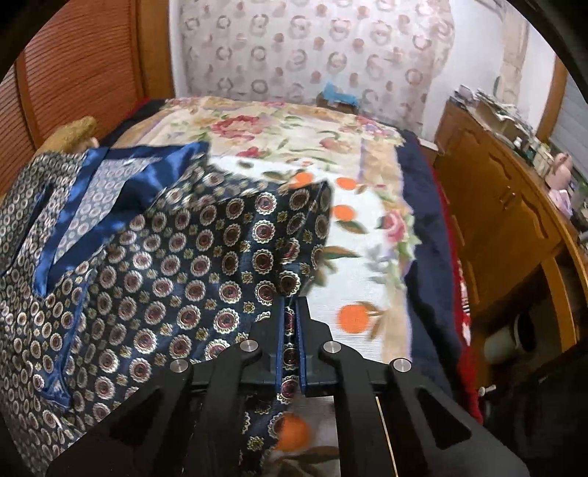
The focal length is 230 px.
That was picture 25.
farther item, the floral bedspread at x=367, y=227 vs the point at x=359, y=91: the point at x=359, y=91
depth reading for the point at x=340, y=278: 6.0 inches
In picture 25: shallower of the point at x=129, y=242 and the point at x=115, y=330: the point at x=115, y=330
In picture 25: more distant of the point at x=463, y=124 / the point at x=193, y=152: the point at x=463, y=124
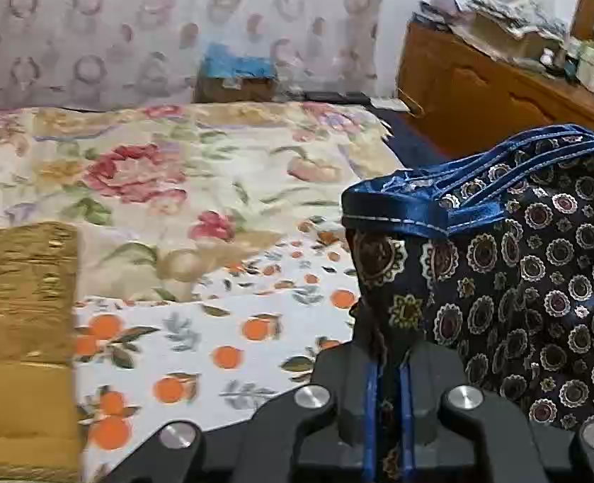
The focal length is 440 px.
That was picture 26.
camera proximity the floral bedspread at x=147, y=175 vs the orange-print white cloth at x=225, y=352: the orange-print white cloth
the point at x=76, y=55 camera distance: 64.8 inches
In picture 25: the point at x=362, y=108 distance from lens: 61.6 inches
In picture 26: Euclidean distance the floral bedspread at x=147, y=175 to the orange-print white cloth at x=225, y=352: 31.2 inches
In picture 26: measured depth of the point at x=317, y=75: 81.1 inches
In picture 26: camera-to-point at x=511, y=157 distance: 6.4 inches
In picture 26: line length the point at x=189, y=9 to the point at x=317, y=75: 28.8 inches
